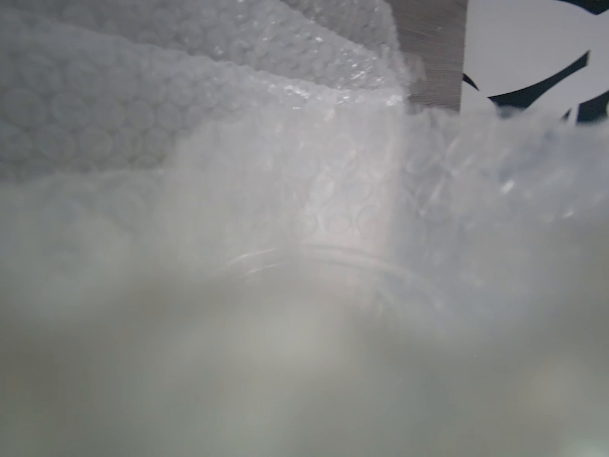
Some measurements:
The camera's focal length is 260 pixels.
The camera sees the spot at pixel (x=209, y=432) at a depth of 115 mm.
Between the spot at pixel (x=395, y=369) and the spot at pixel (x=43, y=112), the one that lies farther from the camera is the spot at pixel (x=395, y=369).
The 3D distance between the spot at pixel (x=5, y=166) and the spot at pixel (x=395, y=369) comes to 208 mm.
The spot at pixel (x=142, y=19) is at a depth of 97 mm.
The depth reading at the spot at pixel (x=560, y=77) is 344 mm.
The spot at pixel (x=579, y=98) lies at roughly 339 mm from the camera.
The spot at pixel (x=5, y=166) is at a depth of 84 mm.
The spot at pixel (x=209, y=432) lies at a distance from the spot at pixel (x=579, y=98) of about 535 mm.
